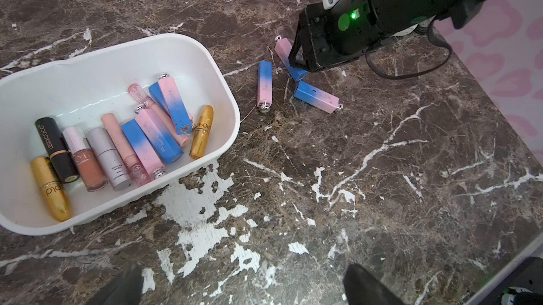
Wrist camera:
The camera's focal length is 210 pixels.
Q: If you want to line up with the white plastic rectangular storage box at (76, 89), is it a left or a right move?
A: Left
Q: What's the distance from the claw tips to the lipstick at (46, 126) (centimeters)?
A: ~29.3 centimetres
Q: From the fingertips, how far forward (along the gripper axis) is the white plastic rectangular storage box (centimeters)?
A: ~20.6 centimetres
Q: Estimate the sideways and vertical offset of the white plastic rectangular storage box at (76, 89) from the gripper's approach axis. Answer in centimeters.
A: Left: 20.8 centimetres; up: 3.5 centimetres
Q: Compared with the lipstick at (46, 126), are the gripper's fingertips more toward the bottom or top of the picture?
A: Bottom
